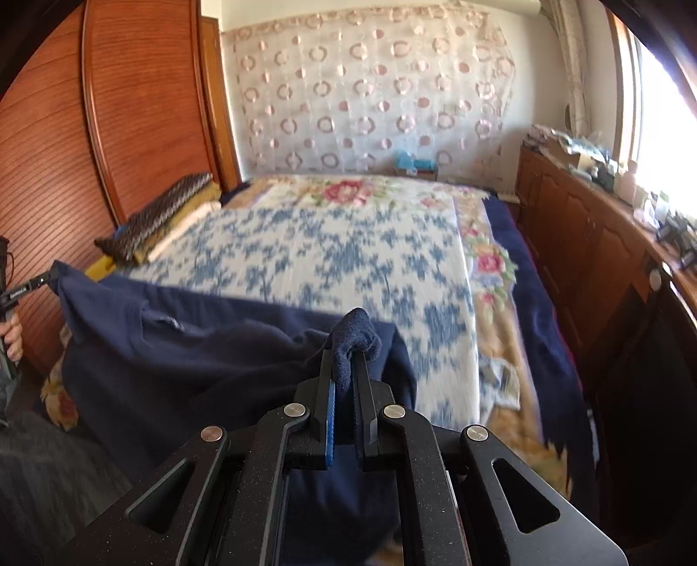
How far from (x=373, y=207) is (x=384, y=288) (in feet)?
2.955

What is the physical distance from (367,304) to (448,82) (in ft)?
6.631

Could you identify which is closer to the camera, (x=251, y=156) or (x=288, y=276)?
(x=288, y=276)

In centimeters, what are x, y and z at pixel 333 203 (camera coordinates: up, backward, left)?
(38.8, -118.7, 3.4)

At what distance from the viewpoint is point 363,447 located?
0.211 feet

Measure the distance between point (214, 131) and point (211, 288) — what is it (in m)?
1.337

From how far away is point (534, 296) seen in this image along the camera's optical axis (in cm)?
64.1

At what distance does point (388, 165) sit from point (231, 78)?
5.314 ft

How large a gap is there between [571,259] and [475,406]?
4.563 ft

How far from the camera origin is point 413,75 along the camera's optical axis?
1454mm

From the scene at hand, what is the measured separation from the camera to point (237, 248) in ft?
1.436

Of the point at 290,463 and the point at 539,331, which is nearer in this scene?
the point at 290,463

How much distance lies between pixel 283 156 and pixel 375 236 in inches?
82.03

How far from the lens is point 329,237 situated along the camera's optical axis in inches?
17.04

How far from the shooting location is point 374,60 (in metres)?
1.438

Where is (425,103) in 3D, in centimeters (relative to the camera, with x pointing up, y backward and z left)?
(138.3, -158.3, -62.6)

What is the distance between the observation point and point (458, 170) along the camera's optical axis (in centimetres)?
182.6

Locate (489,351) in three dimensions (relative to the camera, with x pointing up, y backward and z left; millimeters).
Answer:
(-140, -528, -334)

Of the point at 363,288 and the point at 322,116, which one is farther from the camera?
the point at 322,116

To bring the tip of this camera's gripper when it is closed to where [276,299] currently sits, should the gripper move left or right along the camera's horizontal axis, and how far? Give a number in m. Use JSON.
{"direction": "left", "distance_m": 0.081}

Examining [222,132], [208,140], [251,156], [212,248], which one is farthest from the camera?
[251,156]

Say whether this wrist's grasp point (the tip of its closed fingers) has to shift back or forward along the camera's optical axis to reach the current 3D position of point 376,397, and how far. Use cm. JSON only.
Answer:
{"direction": "back", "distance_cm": 4.5}

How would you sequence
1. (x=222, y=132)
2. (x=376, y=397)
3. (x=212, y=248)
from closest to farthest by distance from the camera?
1. (x=376, y=397)
2. (x=212, y=248)
3. (x=222, y=132)

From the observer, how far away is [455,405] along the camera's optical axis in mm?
199

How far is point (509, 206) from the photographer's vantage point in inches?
68.17

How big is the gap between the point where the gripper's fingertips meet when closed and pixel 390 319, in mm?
164

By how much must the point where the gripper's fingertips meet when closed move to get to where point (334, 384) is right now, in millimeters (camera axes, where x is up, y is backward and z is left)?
(3, 40, 4)
